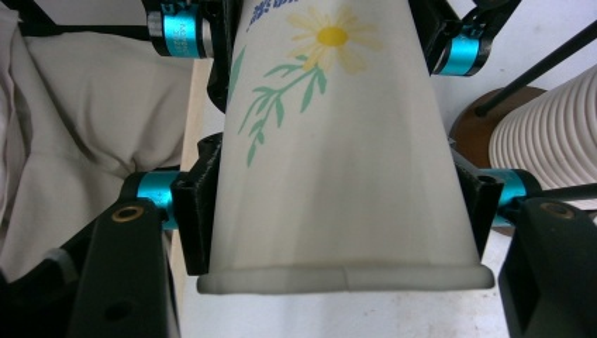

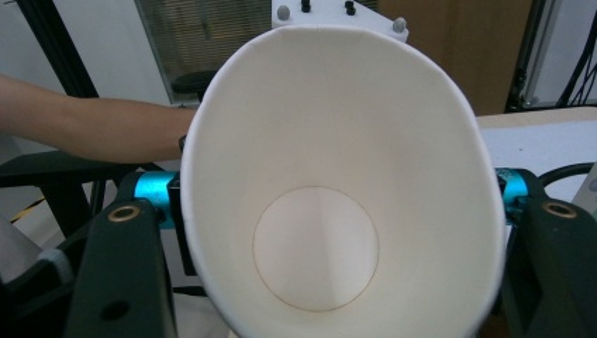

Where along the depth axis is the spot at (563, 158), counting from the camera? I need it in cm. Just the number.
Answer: 39.9
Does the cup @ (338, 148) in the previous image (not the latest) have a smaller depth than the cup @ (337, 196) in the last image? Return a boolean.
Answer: True
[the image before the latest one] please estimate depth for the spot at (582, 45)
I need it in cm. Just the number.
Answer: 13.5
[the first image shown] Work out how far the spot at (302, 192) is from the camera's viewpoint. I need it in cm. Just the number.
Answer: 5.1
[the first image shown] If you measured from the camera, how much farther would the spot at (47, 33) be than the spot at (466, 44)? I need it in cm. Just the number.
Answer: 32.6
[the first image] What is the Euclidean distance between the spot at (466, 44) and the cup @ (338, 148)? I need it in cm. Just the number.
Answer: 6.9
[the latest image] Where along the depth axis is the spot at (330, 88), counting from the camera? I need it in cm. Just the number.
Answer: 10.0
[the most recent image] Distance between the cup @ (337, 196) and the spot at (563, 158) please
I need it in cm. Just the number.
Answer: 41.9
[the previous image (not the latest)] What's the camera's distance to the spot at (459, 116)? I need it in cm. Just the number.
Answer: 21.8
